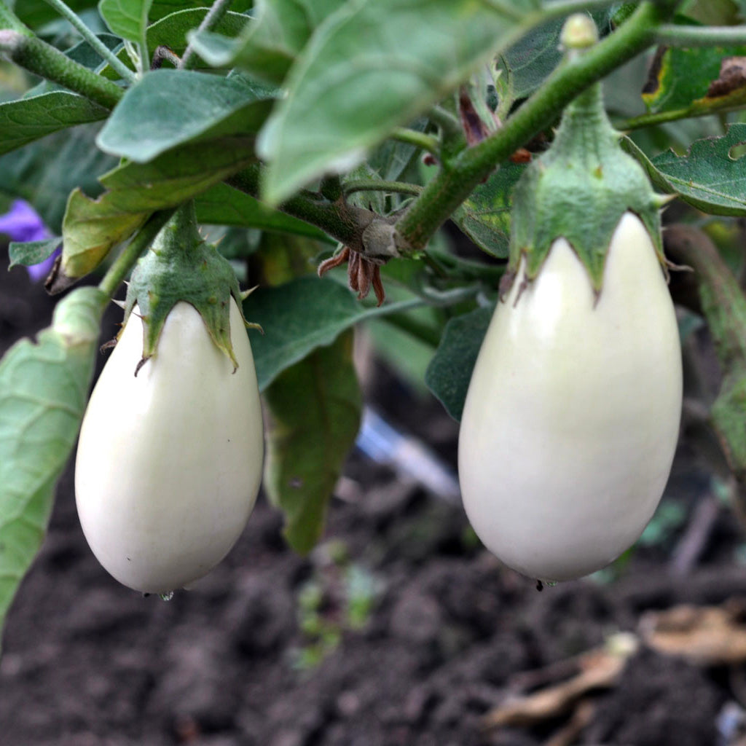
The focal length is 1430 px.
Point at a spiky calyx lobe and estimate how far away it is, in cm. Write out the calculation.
Pixel: (580, 192)
Endpoints: (529, 280), (600, 89)
Apparent size = sqrt((600 - 529)^2 + (280 - 89)^2) = 204 px
Actual size: about 5.5 cm
Distance = focal length * actual size / apparent size = 1430 * 5.5 / 204 = 38.6 cm
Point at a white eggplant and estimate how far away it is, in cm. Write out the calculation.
Pixel: (572, 411)
Endpoints: (533, 576), (623, 215)
Apparent size = sqrt((623 - 533)^2 + (576 - 215)^2) = 372 px
Actual size: about 10.4 cm
Distance = focal length * actual size / apparent size = 1430 * 10.4 / 372 = 40.0 cm
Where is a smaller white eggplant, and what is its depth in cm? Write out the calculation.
Pixel: (169, 453)
Endpoints: (145, 591), (194, 309)
Apparent size = sqrt((194 - 145)^2 + (591 - 309)^2) = 286 px
Actual size: about 8.5 cm
Distance = focal length * actual size / apparent size = 1430 * 8.5 / 286 = 42.5 cm
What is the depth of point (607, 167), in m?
0.391
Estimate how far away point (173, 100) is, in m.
0.382
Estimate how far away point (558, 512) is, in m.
0.404
